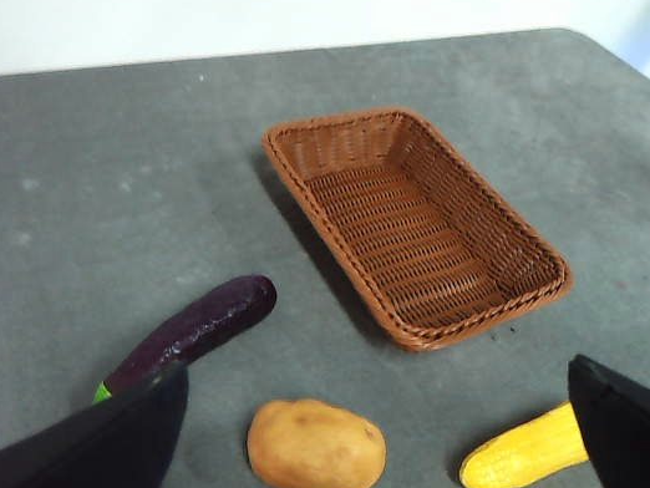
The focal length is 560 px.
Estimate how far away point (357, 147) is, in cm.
63.4
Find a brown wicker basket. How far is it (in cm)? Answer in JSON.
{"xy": [443, 262], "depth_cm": 56.8}
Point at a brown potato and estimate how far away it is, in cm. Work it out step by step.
Location: (314, 448)
Edges: (249, 429), (382, 471)
Apparent size = √((382 − 249)² + (471 − 429)²) = 139 px
Actual size ≈ 9.2 cm
Depth = focal length × actual size ÷ apparent size = 560 × 9.2 ÷ 139 = 37.1 cm
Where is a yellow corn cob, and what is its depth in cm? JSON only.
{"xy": [541, 447], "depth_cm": 41.2}
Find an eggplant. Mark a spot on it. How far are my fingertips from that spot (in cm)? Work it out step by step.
Where the fingertips would meet: at (380, 376), depth ≈ 13.3 cm
Eggplant: at (244, 299), depth ≈ 45.0 cm
Ahead = object depth − fingertip depth = 45.0 − 13.3 = 31.7 cm
Right of the fingertips ≈ -10.8 cm
Down from the fingertips ≈ 0.2 cm
Distance = √(ahead² + right² + down²) = √(31.7² + (-10.8)² + 0.2²) = 33.5 cm
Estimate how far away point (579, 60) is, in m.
1.00
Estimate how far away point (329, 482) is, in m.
0.36
